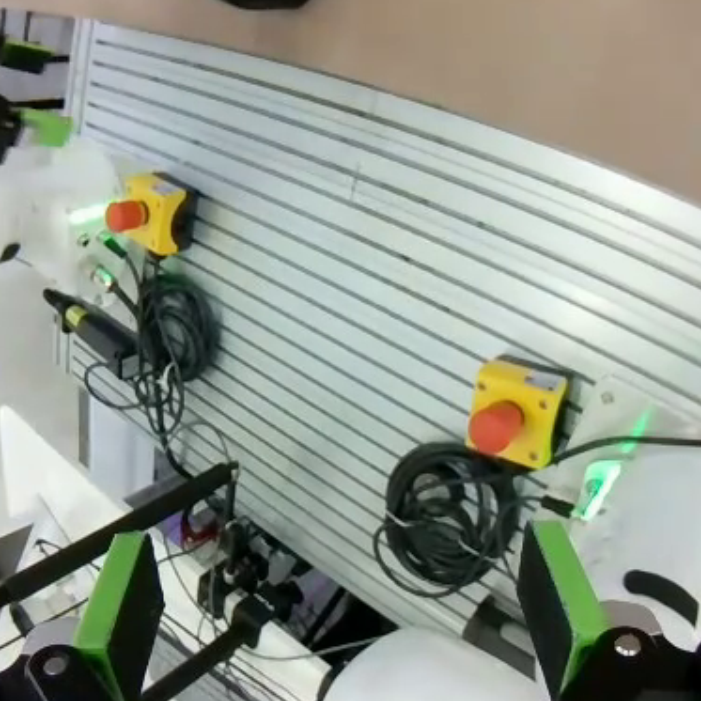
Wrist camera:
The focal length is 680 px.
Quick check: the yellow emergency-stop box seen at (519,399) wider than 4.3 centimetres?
Yep.
